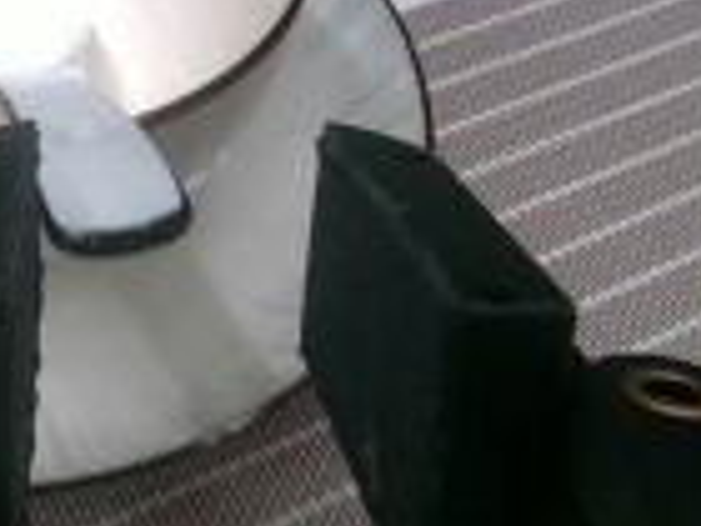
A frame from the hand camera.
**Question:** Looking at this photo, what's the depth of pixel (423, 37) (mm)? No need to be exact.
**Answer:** 284

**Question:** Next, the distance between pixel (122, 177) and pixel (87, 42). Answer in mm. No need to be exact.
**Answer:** 102

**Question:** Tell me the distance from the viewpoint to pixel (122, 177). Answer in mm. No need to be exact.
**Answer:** 126

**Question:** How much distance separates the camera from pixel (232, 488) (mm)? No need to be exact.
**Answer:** 203

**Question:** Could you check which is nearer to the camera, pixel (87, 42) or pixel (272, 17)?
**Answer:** pixel (272, 17)

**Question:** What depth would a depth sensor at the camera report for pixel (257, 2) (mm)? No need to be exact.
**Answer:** 184

